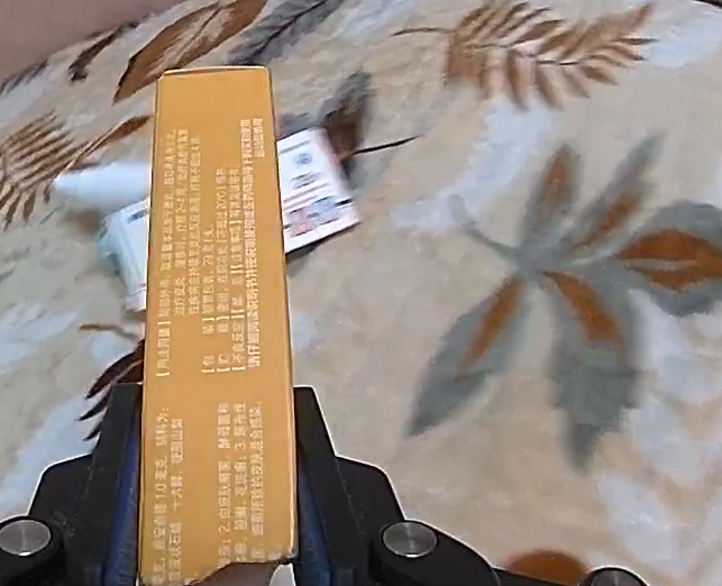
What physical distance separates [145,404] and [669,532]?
17.8 centimetres

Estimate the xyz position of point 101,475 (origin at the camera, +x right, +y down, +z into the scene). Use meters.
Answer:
(-0.036, 0.027, 0.093)

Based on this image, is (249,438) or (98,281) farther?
(98,281)

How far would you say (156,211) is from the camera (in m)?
0.121

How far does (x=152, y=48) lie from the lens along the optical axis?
56.3cm

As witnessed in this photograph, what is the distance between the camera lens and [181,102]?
0.439ft

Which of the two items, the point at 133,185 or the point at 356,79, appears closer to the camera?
the point at 133,185

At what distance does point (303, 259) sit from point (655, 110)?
7.90 inches

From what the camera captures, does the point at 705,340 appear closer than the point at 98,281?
Yes

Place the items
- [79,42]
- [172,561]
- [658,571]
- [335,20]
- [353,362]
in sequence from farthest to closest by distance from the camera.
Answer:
[79,42] > [335,20] > [353,362] > [658,571] > [172,561]

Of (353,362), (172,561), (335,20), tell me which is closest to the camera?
(172,561)

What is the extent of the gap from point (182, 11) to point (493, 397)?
534 mm

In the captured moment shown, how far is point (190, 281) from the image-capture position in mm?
115

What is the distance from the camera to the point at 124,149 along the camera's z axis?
0.435 metres

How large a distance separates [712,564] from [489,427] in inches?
3.75

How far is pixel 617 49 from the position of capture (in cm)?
38.1

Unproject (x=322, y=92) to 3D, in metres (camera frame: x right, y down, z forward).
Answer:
(-0.022, -0.128, 0.432)

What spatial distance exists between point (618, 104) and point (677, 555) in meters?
0.237

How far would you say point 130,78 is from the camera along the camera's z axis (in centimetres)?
52.9

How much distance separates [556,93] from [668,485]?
23.3cm

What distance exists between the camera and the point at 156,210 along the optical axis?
0.399 ft

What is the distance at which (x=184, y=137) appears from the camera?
0.130 metres

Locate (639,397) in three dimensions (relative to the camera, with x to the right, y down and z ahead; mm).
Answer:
(101, 38, 232)
